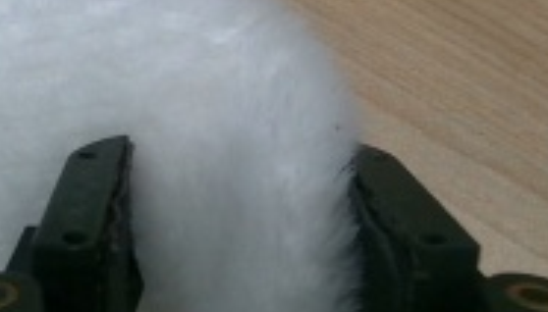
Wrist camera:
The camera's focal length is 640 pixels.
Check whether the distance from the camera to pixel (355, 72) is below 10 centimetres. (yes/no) No.
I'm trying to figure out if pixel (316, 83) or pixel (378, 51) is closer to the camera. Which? Pixel (316, 83).
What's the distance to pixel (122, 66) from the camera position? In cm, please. Around 10.0 centimetres.
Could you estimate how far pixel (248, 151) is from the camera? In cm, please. Around 9.6 centimetres.
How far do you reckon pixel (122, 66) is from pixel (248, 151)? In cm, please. Around 2.5 centimetres.
